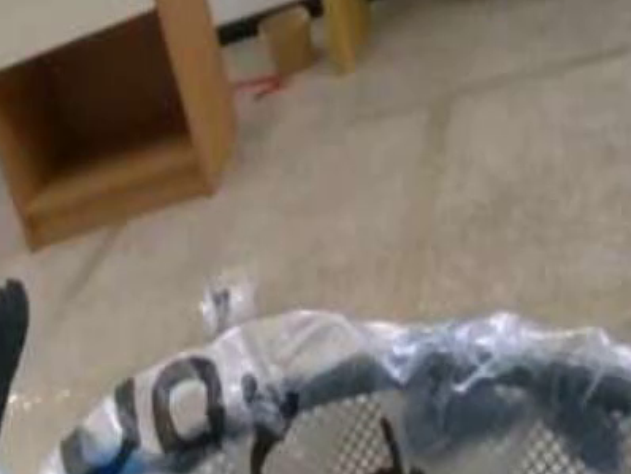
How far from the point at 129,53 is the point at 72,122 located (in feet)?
0.608

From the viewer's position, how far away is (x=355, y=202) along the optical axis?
1.258 m

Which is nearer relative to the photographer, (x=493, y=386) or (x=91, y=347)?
(x=493, y=386)

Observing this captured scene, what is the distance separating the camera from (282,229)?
1.271m

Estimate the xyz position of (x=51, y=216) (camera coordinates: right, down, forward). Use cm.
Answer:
(-52.2, -3.0, 150.7)

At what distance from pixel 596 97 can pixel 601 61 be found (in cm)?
12.7

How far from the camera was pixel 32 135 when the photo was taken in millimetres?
1547

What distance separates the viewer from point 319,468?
23.0cm

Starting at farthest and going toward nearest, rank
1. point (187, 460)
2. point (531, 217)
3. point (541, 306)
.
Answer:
point (531, 217) > point (541, 306) > point (187, 460)

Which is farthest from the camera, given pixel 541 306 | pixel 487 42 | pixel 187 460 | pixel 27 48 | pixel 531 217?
pixel 487 42

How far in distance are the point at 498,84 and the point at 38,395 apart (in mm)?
893

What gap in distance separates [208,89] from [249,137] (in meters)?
0.162

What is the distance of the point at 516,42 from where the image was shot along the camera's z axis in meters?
1.581

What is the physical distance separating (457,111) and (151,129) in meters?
0.631

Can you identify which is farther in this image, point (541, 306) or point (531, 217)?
point (531, 217)

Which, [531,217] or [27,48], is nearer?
[531,217]

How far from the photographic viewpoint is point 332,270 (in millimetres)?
1111

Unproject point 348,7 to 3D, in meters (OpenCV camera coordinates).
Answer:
(0.072, -0.397, 1.826)

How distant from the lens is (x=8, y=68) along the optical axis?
4.903 ft

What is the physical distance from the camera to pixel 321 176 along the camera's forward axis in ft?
4.527

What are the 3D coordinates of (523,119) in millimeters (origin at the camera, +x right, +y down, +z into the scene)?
(340, -143, 1299)

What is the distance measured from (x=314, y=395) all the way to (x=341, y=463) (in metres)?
0.018

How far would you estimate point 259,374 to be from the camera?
0.758ft
